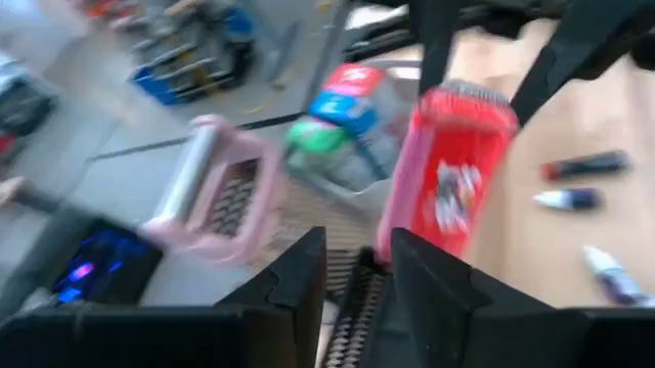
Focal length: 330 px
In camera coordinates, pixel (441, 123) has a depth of 129 mm.
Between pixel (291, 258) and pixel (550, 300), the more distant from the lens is pixel (550, 300).
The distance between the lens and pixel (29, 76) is 4960 mm.
